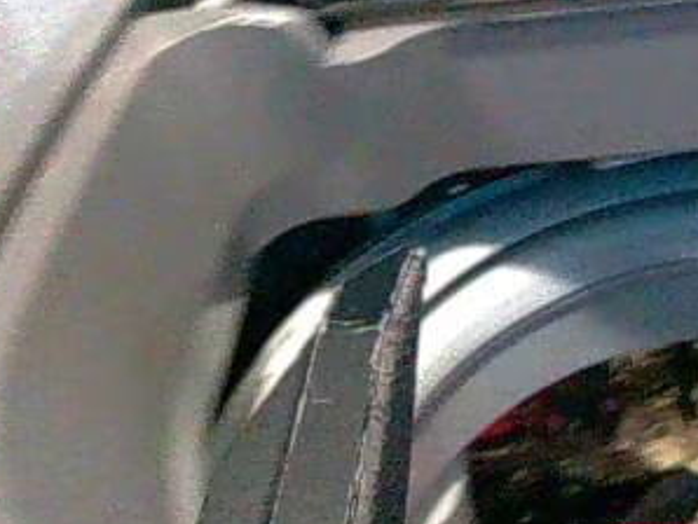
> How far does the point at column 689, row 260 lie from the point of view of this shot? Use a full sentence.
The point at column 689, row 260 has a depth from the camera of 17.3 inches.
> Which lies at a shorter distance from the camera: the point at column 120, row 22 or the point at column 476, row 405? Use a full sentence.
Of the point at column 120, row 22 and the point at column 476, row 405, the shallower in depth is the point at column 120, row 22.
> Can you tell me which is farther away, the point at column 336, row 485 or the point at column 216, row 335? Use a full sentence.
Depth comparison of the point at column 336, row 485 and the point at column 216, row 335: the farther is the point at column 216, row 335.
